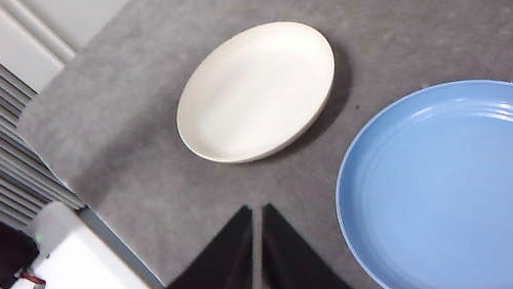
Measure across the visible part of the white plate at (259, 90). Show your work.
Actual span: about 19.4 cm
Opposite edges: (196, 153), (317, 31)
Apparent span = sqrt((317 - 196)^2 + (153 - 31)^2) = 172 px
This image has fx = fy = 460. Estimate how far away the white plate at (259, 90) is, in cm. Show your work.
Distance = focal length * actual span / apparent span = 460 * 19.4 / 172 = 51.9 cm
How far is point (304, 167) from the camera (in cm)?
45.6
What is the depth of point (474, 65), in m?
0.43
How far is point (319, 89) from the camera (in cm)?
48.9
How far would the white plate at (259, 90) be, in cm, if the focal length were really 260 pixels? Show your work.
Distance = focal length * actual span / apparent span = 260 * 19.4 / 172 = 29.3 cm
